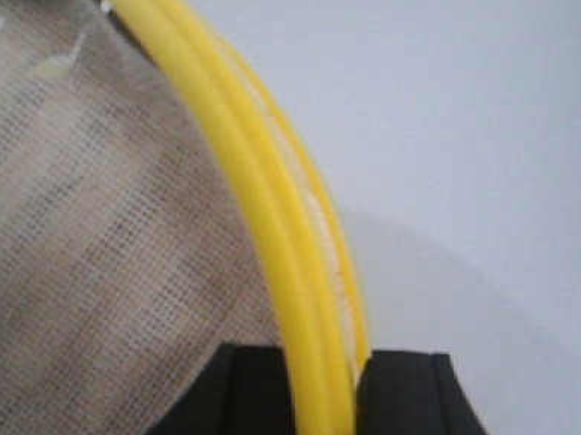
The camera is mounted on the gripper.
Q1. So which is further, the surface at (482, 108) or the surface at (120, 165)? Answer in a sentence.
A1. Between the surface at (482, 108) and the surface at (120, 165), the greater distance from the camera belongs to the surface at (482, 108).

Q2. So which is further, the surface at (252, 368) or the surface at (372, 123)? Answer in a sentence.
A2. Between the surface at (252, 368) and the surface at (372, 123), the greater distance from the camera belongs to the surface at (372, 123).

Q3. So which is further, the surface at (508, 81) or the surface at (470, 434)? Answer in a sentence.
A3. Between the surface at (508, 81) and the surface at (470, 434), the greater distance from the camera belongs to the surface at (508, 81).

